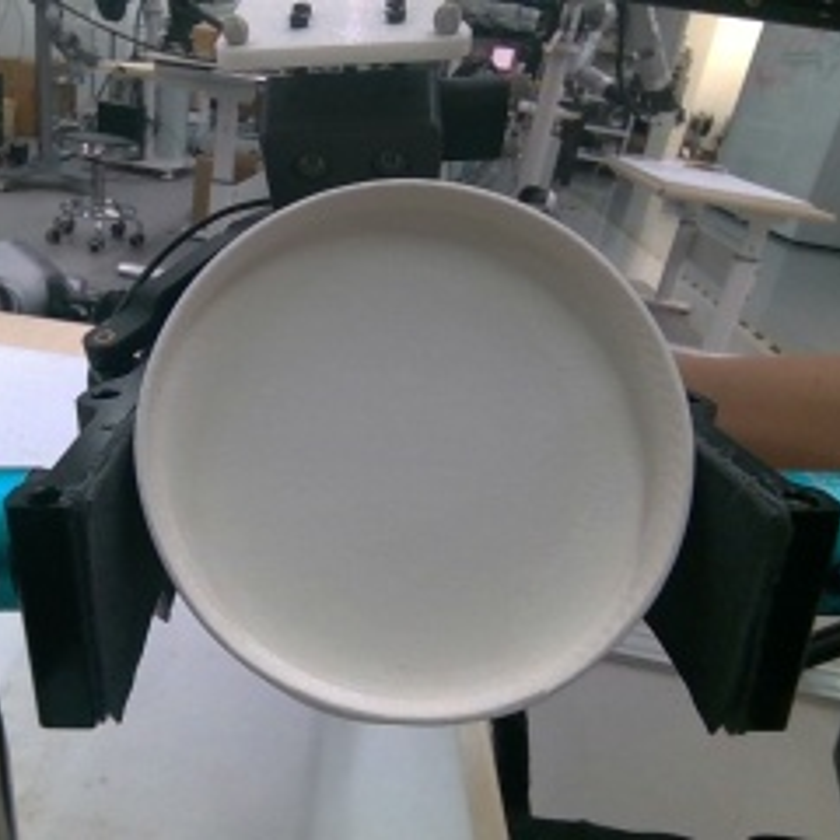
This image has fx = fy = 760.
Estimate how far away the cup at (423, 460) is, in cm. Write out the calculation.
Actual span ~ 5.2 cm
Edges: (220, 257), (608, 645)
Span in the image = sqrt((608 - 220)**2 + (645 - 257)**2) = 549 px
Distance = focal length * actual span / span in the image = 760 * 5.2 / 549 = 7.2 cm
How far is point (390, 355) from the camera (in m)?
0.077
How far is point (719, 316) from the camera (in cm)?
281.8
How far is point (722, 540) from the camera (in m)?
0.074
